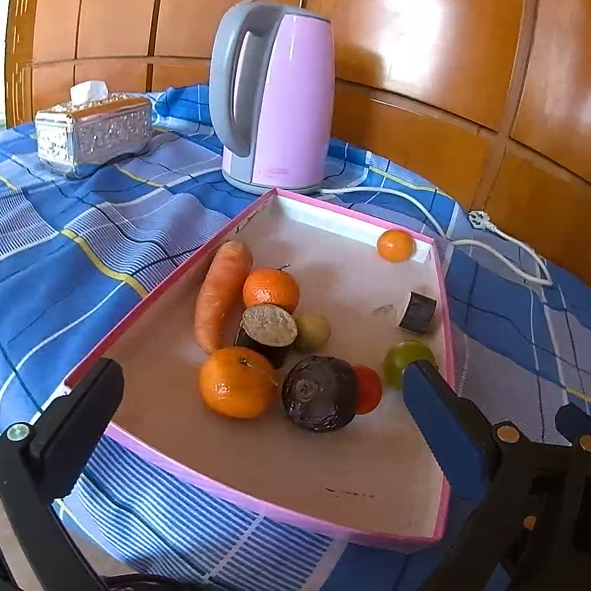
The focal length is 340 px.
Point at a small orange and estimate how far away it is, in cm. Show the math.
Location: (396, 244)
Edges: (396, 229), (396, 263)
Size in pixels = 263 - 229 = 34 px
Actual size ~ 3.4 cm
Distance = focal length * actual size / size in pixels = 340 * 3.4 / 34 = 34.0 cm
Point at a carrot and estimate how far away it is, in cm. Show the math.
Location: (220, 295)
Edges: (199, 291), (239, 302)
Size in pixels = sqrt((239 - 199)**2 + (302 - 291)**2) = 41 px
Actual size ~ 2.8 cm
Distance = focal length * actual size / size in pixels = 340 * 2.8 / 41 = 23.2 cm
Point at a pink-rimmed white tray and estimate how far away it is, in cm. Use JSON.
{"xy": [165, 295], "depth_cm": 20.8}
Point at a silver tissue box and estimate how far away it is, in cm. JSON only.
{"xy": [95, 132], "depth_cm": 41.0}
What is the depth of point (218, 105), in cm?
32.4
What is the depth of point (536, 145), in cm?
38.2
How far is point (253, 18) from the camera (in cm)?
28.4
